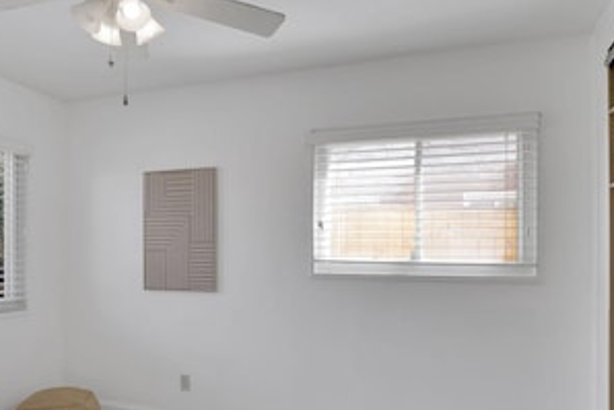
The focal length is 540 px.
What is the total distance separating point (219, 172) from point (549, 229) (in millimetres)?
2085

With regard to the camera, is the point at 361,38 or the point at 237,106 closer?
the point at 361,38

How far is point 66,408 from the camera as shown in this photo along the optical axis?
3.29 m

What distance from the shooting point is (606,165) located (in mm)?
3023

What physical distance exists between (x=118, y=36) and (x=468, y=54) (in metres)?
2.17

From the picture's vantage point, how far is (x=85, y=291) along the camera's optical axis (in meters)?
4.04

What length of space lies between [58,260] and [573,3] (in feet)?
12.2

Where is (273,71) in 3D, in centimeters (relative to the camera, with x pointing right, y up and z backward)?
(-26, 88, -371)

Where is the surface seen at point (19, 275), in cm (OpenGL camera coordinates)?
(-214, -52, -369)

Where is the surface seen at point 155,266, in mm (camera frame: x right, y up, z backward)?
(-1146, -470, -3872)

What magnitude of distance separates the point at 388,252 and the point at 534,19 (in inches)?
57.6

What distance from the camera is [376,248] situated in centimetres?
347

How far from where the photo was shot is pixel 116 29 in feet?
6.72

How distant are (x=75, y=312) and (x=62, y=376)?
0.52 m

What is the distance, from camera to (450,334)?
3.30 meters

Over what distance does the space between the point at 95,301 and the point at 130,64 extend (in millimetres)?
1830

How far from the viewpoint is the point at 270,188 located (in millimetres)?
3695

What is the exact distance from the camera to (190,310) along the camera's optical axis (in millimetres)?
3777

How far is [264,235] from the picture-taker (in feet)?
12.1
